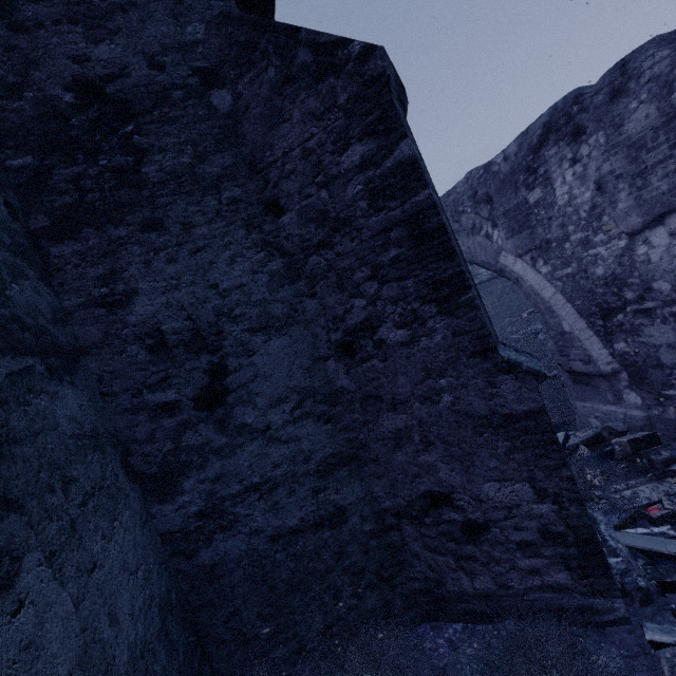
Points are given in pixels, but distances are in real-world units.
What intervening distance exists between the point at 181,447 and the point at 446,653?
118 inches

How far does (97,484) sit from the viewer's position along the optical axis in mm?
2346

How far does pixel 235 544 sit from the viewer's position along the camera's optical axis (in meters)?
3.06

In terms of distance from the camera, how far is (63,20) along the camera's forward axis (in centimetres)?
300

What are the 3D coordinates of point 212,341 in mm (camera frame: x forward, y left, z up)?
(3117, 1154, -34)

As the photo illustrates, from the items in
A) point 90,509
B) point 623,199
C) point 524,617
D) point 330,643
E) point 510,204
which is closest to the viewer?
point 90,509

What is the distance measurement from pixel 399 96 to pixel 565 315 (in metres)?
3.75

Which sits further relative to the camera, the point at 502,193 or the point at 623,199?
the point at 502,193

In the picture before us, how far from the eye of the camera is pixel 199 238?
10.3ft

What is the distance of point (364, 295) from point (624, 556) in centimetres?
334

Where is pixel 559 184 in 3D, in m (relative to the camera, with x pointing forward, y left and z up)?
(4.27, -2.79, 1.94)

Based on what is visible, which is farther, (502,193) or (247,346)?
(502,193)

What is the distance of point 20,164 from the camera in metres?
2.86

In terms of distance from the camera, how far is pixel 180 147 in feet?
10.4

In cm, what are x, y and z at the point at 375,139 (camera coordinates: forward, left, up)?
(279, -31, 164)

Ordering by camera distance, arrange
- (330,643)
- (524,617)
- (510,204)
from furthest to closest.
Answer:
1. (510,204)
2. (330,643)
3. (524,617)

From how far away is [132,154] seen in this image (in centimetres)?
306

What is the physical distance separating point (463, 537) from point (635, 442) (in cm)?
270

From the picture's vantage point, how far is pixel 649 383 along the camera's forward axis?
4.14 metres

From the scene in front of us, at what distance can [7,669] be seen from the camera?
1314 mm

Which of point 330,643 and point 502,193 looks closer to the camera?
point 330,643

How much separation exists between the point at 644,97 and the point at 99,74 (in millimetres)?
5041

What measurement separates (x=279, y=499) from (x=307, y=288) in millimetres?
2005
